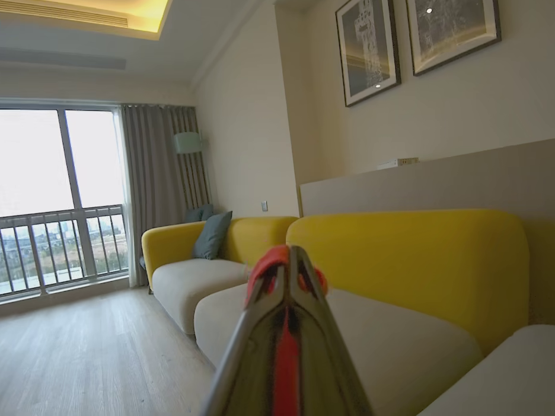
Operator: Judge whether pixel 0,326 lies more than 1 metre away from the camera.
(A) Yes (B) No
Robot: A
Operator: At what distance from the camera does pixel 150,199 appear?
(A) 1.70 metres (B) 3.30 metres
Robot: B
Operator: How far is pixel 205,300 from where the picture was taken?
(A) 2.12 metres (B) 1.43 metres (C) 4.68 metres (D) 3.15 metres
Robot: B
